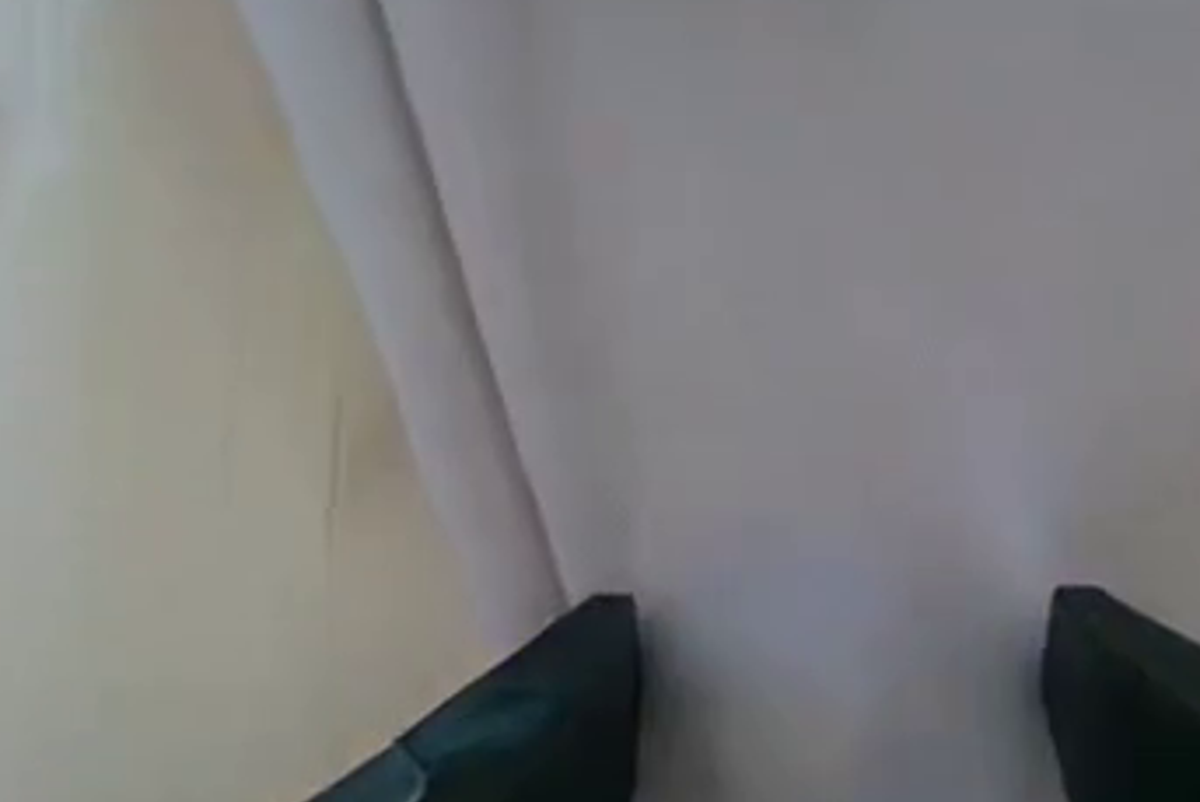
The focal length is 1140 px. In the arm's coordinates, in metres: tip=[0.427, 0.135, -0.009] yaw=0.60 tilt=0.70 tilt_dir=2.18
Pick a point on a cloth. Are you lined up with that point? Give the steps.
Cloth: pixel (827, 660)
Where the gripper would land if it went straight down: (846, 670)
Offset right in the image ≈ -0.002 m
Offset up in the image ≈ 0.001 m
Image right, in the arm's axes = (cos(yaw), sin(yaw)) = (cos(0.60), sin(0.60)) = (0.825, 0.565)
Image up, in the arm's axes = (-sin(yaw), cos(yaw)) = (-0.565, 0.825)
Move = offset right × image right + offset up × image up = -0.002 × (0.825, 0.565) + 0.001 × (-0.565, 0.825) = (-0.002, 0.000) m
Target = tip + move = (0.427, 0.135) + (-0.002, 0.000) = (0.425, 0.135) m
Distance to move = √((-0.002)² + 0.000²) = 0.002 m
Lined up (within 0.02 m)? 0.002 < 0.02, so yes
